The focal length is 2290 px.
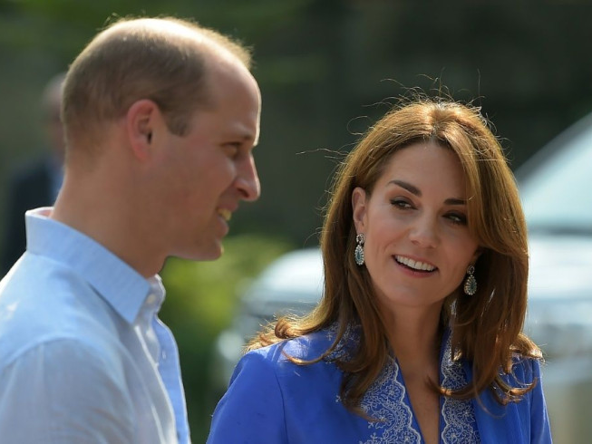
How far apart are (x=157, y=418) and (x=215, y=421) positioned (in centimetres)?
106

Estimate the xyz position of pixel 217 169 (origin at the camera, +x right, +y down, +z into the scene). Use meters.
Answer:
(-0.16, -0.11, 4.65)

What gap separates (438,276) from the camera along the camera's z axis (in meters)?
5.61

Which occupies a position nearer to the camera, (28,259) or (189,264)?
(28,259)

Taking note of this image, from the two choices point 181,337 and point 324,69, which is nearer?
point 181,337

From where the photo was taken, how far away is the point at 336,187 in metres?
6.16

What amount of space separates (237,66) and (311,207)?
68.3ft

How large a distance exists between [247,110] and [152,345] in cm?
53

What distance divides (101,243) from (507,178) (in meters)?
1.66

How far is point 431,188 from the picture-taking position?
5572 mm

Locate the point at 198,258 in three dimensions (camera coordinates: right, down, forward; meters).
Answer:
(-0.20, 0.08, 4.78)

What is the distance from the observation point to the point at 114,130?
14.6 feet

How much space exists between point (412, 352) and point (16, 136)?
63.2 feet

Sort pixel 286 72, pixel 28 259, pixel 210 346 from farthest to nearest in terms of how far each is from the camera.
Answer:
pixel 286 72 → pixel 210 346 → pixel 28 259

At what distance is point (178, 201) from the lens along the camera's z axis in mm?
4566

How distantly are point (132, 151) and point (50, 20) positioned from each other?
51.7 feet

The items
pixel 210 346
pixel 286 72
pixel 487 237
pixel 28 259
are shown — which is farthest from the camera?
pixel 286 72

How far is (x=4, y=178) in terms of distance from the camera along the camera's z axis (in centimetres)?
2452

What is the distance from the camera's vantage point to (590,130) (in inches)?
506

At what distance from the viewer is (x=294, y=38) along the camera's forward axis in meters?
25.3

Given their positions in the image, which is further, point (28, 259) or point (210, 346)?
point (210, 346)

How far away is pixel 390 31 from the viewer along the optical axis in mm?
25207

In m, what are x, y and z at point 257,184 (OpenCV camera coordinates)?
(-0.08, -0.08, 4.86)
